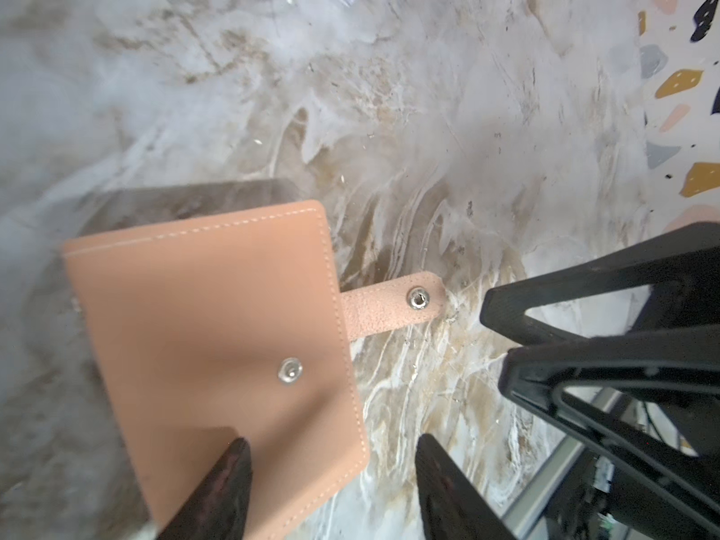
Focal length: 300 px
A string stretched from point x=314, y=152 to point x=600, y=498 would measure 0.366 metres.
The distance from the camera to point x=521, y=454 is 0.222 metres.
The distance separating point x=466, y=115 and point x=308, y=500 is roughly 0.199 metres.
